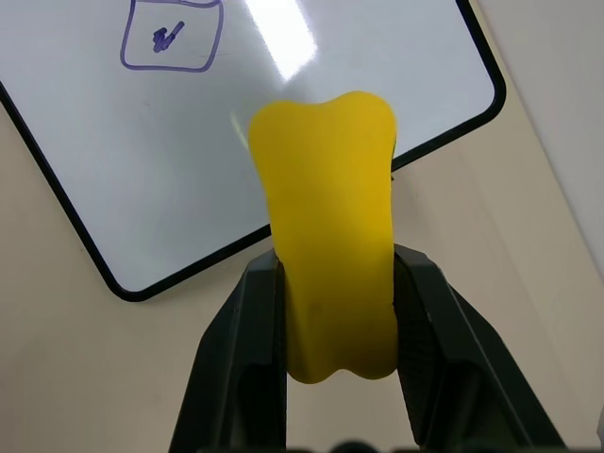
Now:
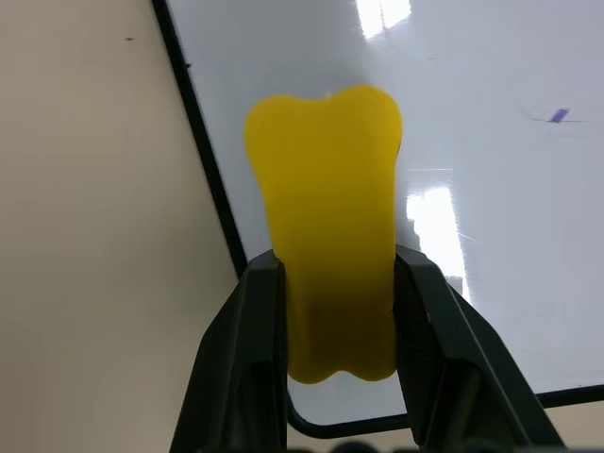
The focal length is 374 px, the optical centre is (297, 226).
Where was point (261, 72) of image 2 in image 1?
[36, 49]
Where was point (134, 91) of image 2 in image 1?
out of view
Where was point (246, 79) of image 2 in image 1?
[28, 55]
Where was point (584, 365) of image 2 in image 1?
hidden
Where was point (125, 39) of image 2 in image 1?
out of view
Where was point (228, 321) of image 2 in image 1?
on the gripper
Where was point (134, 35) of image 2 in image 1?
out of view
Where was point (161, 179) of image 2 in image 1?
out of view
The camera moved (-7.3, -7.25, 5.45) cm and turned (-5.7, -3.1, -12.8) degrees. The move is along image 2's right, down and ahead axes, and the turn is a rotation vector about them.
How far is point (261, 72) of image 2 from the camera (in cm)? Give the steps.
In image 1: (36, 49)
Lens distortion: small
Without the rotation = (36, 49) rotated by (5.7, 3.1, 12.8) degrees = (101, -46)
Disparity in x = 101 - 261 = -160 px
Pixels from centre = 101 - 297 = -196 px
Depth = (focal length · move right - pixels from centre · move ahead) / disparity = (374 · (-7.3) - (-196) · 5.45) / (-160) = (-2730.2 - (-1068.2)) / (-160) = -1662 / (-160) = 10.4 cm
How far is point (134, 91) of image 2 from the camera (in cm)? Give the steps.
In image 1: out of view, so can't triangulate
Depth by eye ≈ 10.3 cm
